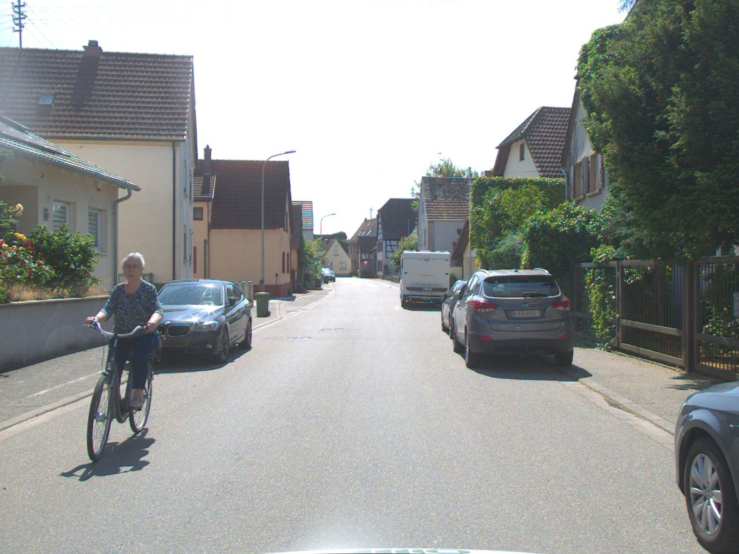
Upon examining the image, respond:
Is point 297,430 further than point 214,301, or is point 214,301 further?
point 214,301

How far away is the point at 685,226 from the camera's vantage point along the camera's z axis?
35.1ft

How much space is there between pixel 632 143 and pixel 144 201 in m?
22.8

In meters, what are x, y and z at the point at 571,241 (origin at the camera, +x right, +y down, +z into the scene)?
(4.95, -0.84, 18.27)

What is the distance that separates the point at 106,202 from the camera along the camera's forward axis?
23.2 m

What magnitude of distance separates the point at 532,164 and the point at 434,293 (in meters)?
8.36

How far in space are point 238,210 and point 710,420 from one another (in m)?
46.8

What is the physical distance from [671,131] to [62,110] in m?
25.9

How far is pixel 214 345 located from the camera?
44.9 feet

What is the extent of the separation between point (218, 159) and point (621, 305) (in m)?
40.7

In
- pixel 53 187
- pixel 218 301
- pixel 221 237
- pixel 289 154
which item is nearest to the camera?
pixel 218 301

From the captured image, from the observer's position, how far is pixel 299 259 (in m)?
61.4

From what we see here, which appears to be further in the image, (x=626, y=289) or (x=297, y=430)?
(x=626, y=289)

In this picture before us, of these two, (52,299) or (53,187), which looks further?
(53,187)

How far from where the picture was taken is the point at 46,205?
1927cm

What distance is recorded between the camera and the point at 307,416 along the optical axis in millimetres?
8387

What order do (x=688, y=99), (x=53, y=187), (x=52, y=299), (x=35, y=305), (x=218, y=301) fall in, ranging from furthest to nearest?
(x=53, y=187), (x=218, y=301), (x=52, y=299), (x=35, y=305), (x=688, y=99)

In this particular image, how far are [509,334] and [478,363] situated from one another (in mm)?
910

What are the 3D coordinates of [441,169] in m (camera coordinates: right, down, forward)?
(7.14, -10.21, 74.15)

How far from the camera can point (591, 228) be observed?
18.4 meters

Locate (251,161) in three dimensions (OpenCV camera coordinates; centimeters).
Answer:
(-822, -768, 5221)

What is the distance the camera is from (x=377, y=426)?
25.5ft

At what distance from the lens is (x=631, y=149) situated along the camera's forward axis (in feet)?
34.3
